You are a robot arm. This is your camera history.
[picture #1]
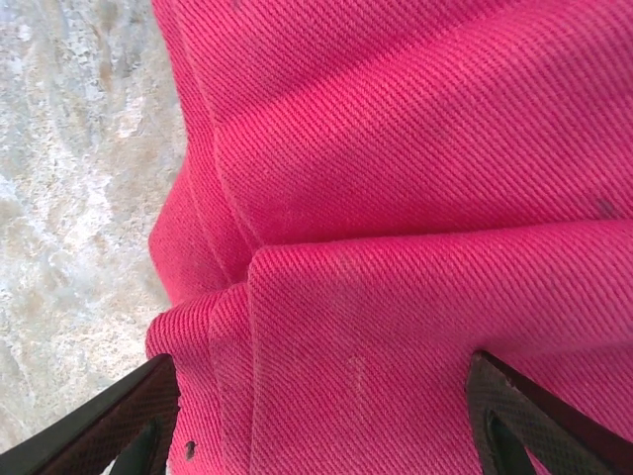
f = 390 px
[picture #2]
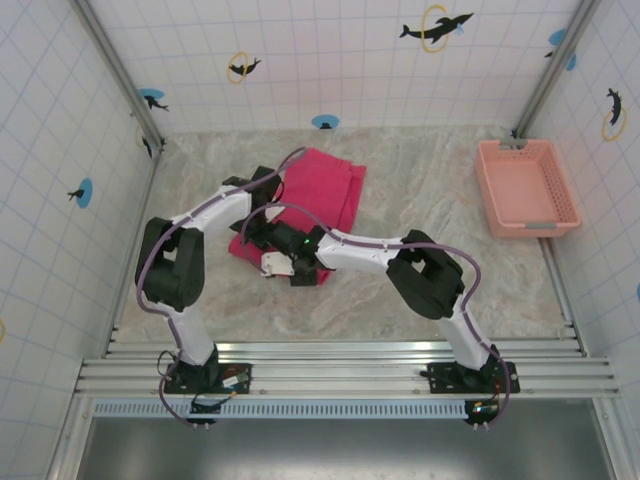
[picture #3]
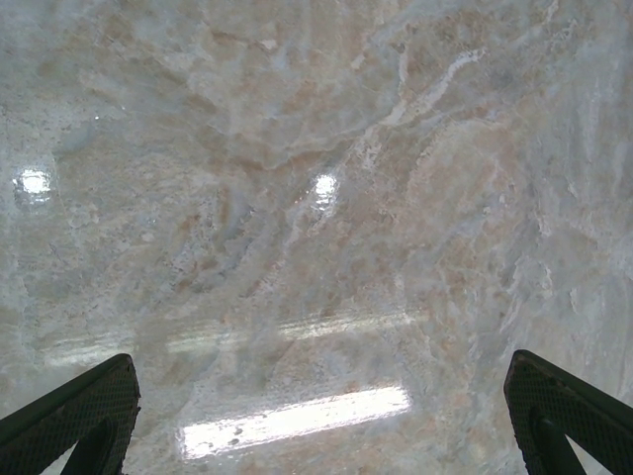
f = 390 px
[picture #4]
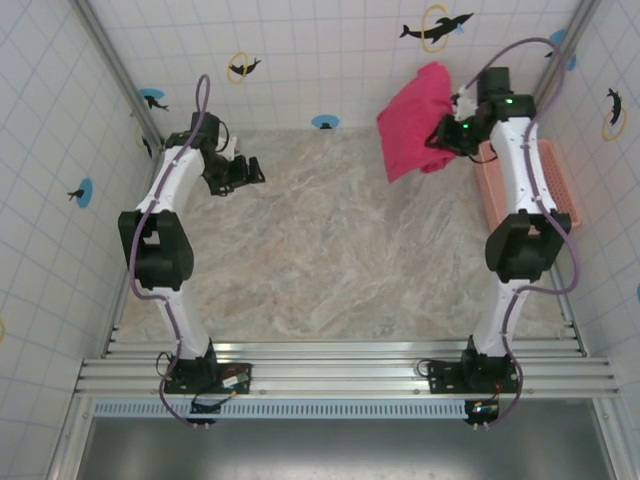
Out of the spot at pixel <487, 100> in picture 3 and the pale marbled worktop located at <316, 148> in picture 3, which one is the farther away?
Probably the spot at pixel <487, 100> in picture 3.
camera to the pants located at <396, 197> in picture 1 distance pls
Approximately 9.5 cm.
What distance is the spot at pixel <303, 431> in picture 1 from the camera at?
Depth: 10.3 cm.
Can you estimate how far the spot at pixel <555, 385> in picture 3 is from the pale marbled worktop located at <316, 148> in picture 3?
Somewhere around 17.8 cm.
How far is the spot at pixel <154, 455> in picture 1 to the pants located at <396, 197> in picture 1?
8.0 cm or so.
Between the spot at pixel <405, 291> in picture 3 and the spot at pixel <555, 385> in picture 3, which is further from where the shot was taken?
It's the spot at pixel <405, 291> in picture 3.
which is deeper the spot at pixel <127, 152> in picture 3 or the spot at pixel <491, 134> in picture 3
The spot at pixel <491, 134> in picture 3 is the farther one.
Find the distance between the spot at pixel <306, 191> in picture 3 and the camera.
About 22.8 cm from the camera.
